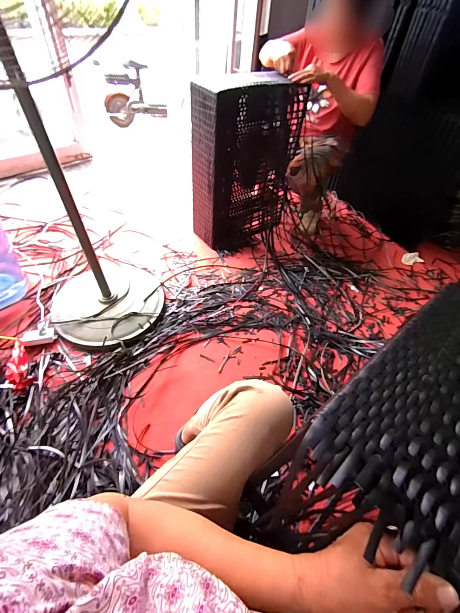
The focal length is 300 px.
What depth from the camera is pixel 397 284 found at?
1494mm

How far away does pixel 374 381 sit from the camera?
397mm

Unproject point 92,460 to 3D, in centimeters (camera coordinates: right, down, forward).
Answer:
(-39.9, 44.6, 85.6)

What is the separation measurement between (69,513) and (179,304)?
104.8 centimetres

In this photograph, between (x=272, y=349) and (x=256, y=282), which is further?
(x=256, y=282)

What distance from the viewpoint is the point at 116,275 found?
1299 mm

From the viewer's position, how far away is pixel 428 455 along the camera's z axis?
331mm

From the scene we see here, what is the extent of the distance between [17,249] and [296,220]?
1465 mm

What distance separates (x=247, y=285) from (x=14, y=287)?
1.020 meters

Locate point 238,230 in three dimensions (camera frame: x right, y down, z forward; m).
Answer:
(0.047, -0.417, 1.609)

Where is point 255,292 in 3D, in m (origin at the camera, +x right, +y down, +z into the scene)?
(0.119, -0.065, 1.374)

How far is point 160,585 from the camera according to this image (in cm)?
25.0

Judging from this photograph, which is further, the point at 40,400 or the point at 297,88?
the point at 297,88

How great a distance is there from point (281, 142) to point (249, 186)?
9.94 inches

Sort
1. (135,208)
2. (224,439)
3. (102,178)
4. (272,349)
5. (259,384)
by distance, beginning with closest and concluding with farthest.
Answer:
(224,439), (259,384), (272,349), (135,208), (102,178)

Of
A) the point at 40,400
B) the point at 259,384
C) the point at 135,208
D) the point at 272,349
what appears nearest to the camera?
the point at 259,384

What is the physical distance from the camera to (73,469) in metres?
0.829

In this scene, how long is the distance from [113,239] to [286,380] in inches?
45.51

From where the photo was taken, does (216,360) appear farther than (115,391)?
Yes

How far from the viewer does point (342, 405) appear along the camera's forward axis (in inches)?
13.74

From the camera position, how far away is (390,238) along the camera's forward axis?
1771mm

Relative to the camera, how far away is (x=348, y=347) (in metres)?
1.201

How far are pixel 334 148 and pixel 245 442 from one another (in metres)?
1.516
